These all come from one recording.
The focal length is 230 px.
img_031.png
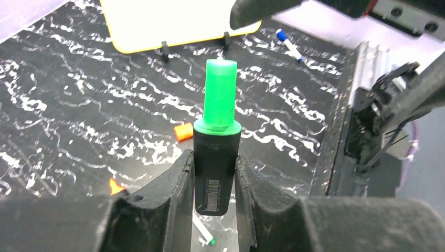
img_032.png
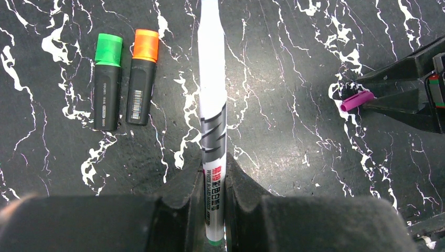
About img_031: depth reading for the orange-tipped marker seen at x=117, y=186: 35.4 centimetres
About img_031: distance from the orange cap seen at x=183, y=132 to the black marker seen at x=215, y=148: 29.7 centimetres
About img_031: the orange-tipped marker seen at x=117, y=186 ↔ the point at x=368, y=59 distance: 67.5 centimetres
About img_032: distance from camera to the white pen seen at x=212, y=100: 8.1 centimetres
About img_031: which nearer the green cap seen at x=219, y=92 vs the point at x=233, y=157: the green cap seen at x=219, y=92
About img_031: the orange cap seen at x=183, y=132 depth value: 41.7 centimetres
